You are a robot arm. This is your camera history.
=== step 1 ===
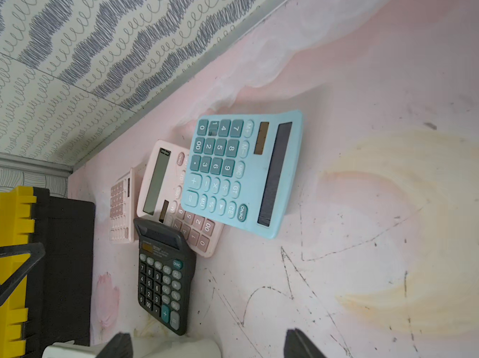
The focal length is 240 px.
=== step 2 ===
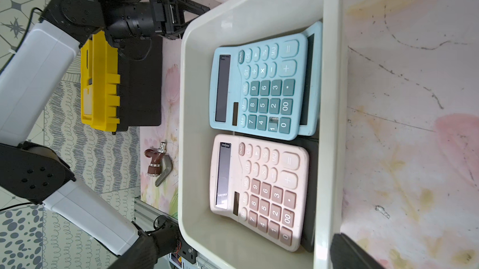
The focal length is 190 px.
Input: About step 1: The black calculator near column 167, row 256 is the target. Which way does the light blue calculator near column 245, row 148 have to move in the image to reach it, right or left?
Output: Left.
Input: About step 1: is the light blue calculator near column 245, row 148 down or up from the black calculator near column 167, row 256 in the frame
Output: Up.
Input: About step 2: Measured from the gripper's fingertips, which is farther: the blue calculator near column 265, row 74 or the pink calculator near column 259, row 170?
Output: The blue calculator.
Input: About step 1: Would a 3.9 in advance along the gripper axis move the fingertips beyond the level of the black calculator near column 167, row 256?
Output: No.
